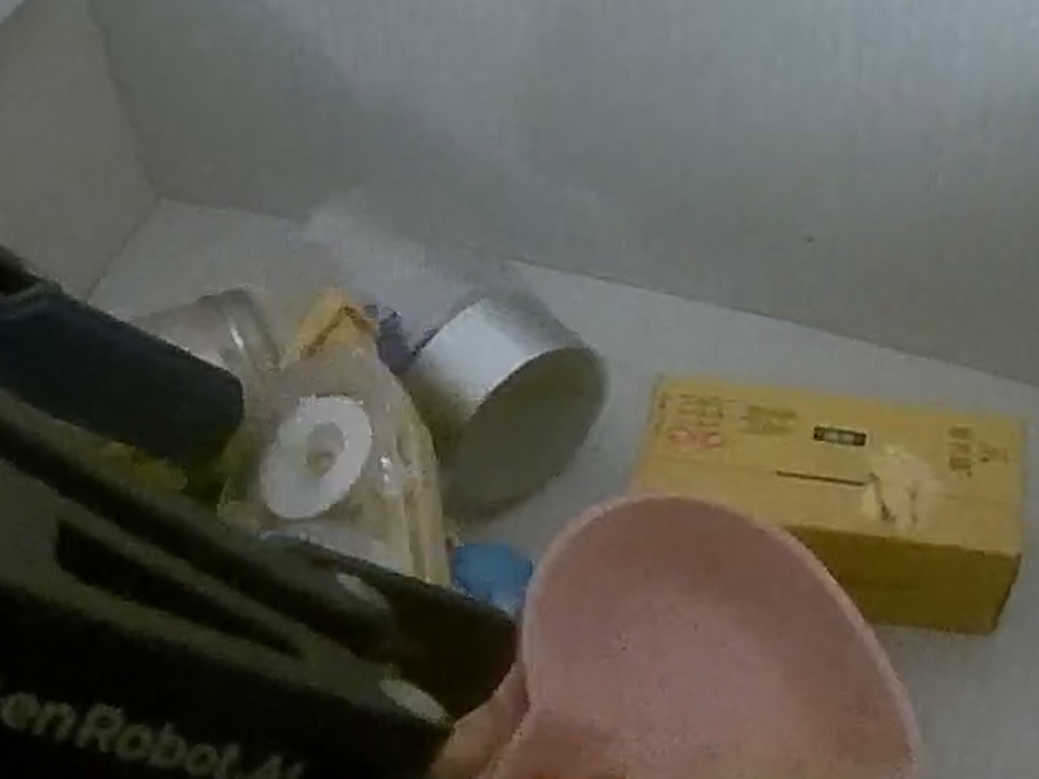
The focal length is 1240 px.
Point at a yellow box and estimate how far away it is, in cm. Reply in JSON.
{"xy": [910, 498], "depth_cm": 21.7}
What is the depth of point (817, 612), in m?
0.195
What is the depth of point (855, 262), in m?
0.257
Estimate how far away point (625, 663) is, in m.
0.190
